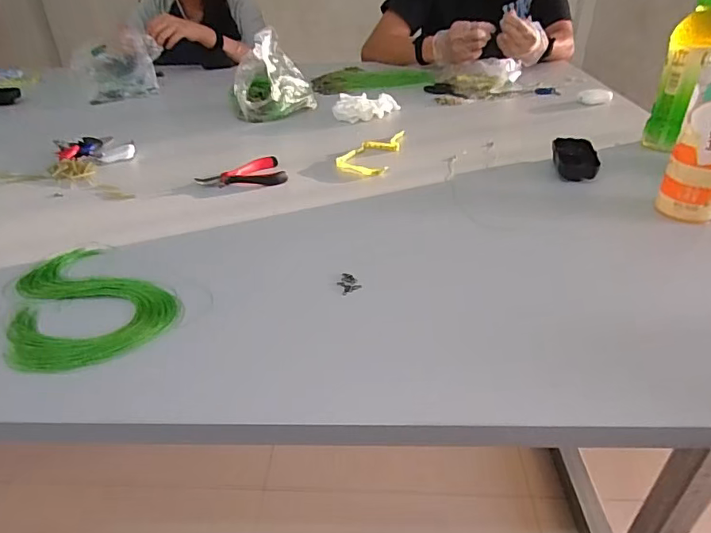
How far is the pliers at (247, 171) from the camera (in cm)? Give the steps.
Edge pixels: (195, 178), (287, 177)
Real size across the view ~ 12.7 cm
Size in pixels = sqrt((287 - 195)**2 + (178 - 177)**2) = 92 px
Focal length ~ 490 px
Distance from the camera = focal length * real size / size in pixels = 490 * 12.7 / 92 = 67.6 cm
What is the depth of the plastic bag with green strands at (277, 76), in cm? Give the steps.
Edge pixels: (261, 30), (286, 117)
Real size across the view ~ 16.4 cm
Size in pixels = sqrt((286 - 261)**2 + (117 - 30)**2) = 91 px
Distance from the camera = focal length * real size / size in pixels = 490 * 16.4 / 91 = 88.3 cm
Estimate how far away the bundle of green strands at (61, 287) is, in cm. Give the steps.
Edge pixels: (6, 361), (177, 297)
Real size across the view ~ 16.5 cm
Size in pixels = sqrt((177 - 6)**2 + (361 - 297)**2) = 183 px
Distance from the camera = focal length * real size / size in pixels = 490 * 16.5 / 183 = 44.2 cm
